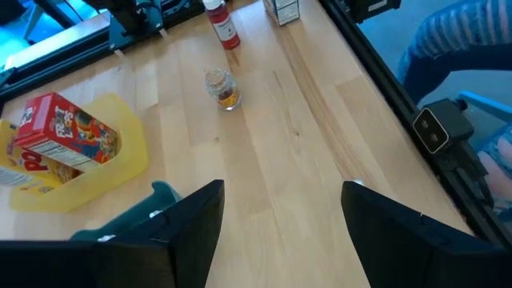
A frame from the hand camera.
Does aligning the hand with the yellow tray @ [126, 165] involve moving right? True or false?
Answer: False.
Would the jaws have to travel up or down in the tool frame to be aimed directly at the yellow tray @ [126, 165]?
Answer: Down.
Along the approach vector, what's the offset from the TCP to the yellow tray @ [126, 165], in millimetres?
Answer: Around 241 millimetres.
